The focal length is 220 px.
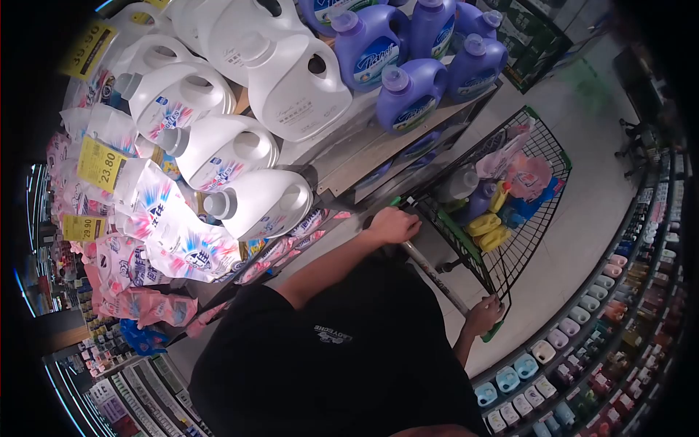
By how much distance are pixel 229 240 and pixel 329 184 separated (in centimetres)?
34.3

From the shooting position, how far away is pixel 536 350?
1167 mm

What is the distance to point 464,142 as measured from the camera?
4.273 ft

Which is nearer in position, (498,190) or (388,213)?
(388,213)

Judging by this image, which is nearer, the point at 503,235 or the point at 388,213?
the point at 388,213

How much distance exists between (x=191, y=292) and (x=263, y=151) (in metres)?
0.76

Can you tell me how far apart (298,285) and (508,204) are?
902mm

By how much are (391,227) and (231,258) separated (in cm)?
46.3

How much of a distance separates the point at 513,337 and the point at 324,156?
188.9cm

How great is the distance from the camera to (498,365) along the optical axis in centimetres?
134.9

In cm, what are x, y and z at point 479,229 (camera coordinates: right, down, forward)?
(52.8, -0.9, 85.7)

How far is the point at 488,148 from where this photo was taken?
782 mm

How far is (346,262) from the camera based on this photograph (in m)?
0.48

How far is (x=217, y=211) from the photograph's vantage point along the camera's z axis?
37.8 centimetres

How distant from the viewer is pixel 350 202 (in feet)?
3.36

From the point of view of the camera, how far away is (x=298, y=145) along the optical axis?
585 millimetres

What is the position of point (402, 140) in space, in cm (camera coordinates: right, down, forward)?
(14.5, -28.2, 64.6)

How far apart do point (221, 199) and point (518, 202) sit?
105.3 cm

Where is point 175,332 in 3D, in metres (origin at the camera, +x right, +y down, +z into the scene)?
(-1.001, 0.561, 0.838)

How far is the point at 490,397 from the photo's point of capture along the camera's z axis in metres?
1.12
